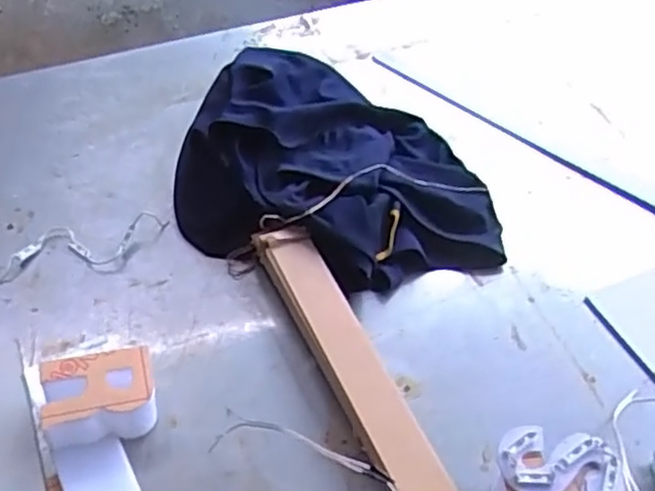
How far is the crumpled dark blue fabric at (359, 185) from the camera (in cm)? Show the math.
Opposite edges: (176, 165), (506, 257)
True size ≈ 34.6 cm
Apparent size = √((506 − 176)² + (257 − 165)²) = 343 px
Focal length ≈ 680 px
Depth = focal length × true size ÷ apparent size = 680 × 34.6 ÷ 343 = 68.6 cm
